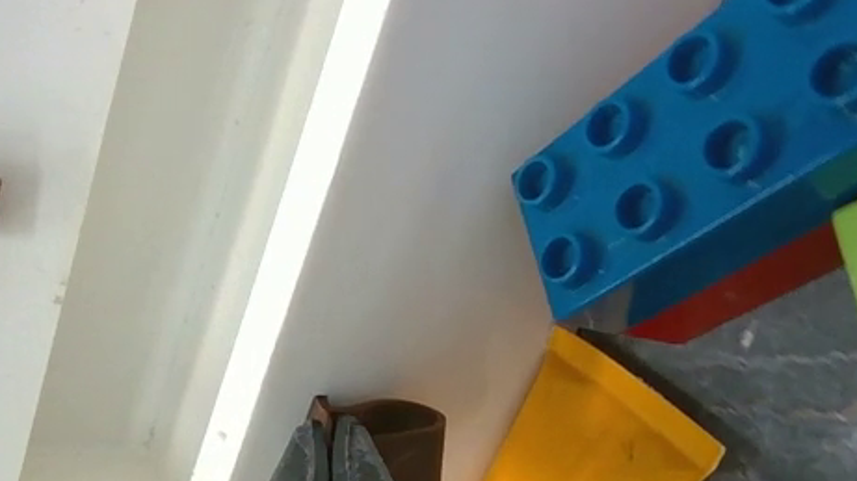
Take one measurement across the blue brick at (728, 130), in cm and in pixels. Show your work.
Real size ≈ 3.5 cm
Opposite edges: (679, 39), (788, 242)
Apparent size = sqrt((788 - 679)^2 + (242 - 39)^2) = 230 px
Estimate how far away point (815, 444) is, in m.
0.138
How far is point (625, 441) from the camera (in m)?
0.159
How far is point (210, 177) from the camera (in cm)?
28.5
